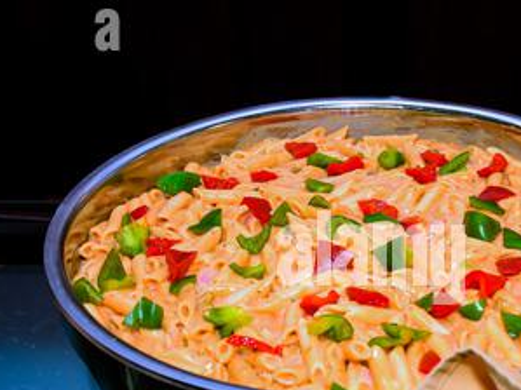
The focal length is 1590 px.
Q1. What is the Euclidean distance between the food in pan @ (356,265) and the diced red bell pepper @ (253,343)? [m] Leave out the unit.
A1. 0.099

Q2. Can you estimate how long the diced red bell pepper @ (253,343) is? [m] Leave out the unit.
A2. 0.035

